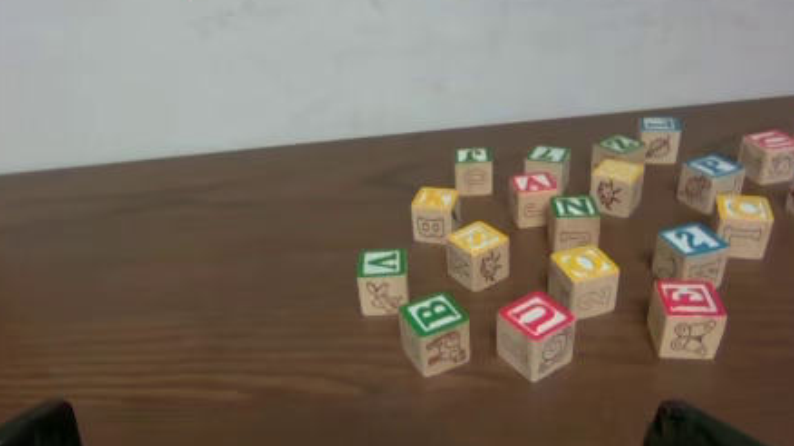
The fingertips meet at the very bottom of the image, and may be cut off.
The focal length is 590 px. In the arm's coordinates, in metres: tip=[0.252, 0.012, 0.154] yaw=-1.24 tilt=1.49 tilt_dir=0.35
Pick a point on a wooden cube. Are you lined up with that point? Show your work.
Wooden cube: pixel (537, 323)
Going straight down, the gripper lands: below the image
Gap right in the image ≈ 0.079 m
Gap up in the image ≈ 0.174 m
Image right, in the arm's axes = (cos(yaw), sin(yaw)) = (cos(-1.24), sin(-1.24)) = (0.325, -0.946)
Image up, in the arm's axes = (-sin(yaw), cos(yaw)) = (0.946, 0.325)
Move = gap right * image right + gap up * image up = 0.079 * (0.325, -0.946) + 0.174 * (0.946, 0.325) = (0.190, -0.018) m
New position = tip + move = (0.252, 0.012) + (0.190, -0.018) = (0.442, -0.006) m
Length of the move = sqrt(0.190^2 + (-0.018)^2) = 0.191 m
Lined up (within 0.02 m)? 0.191 >= 0.02, so no
